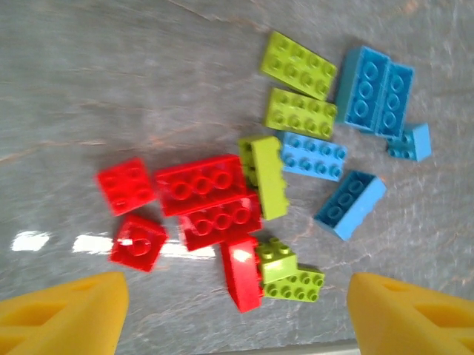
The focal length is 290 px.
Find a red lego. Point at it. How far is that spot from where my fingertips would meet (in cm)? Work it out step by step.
Where the fingertips would meet: at (237, 285), depth ≈ 9.4 cm
Red lego: at (126, 186), depth ≈ 19.7 cm
Ahead = object depth − fingertip depth = 19.7 − 9.4 = 10.3 cm
Right of the fingertips ≈ -7.4 cm
Down from the fingertips ≈ -2.9 cm
Total distance = √(ahead² + right² + down²) = √(10.3² + (-7.4)² + (-2.9)²) = 13.0 cm
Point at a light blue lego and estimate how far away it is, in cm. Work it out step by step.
Location: (413, 146)
Edge pixels: (408, 123), (409, 159)
Apparent span = √((409 − 408)² + (159 − 123)²) = 36 px
Real span ≈ 3.4 cm
Distance from the camera = focal length × real span ÷ apparent span = 290 × 3.4 ÷ 36 = 27.4 cm
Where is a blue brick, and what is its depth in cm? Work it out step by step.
Location: (361, 190)
Edge pixels: (329, 231), (373, 175)
Apparent span = √((373 − 329)² + (231 − 175)²) = 71 px
Real span ≈ 6.5 cm
Distance from the camera = focal length × real span ÷ apparent span = 290 × 6.5 ÷ 71 = 26.5 cm
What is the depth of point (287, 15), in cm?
23.4
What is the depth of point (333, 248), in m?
0.30
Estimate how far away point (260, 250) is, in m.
0.25
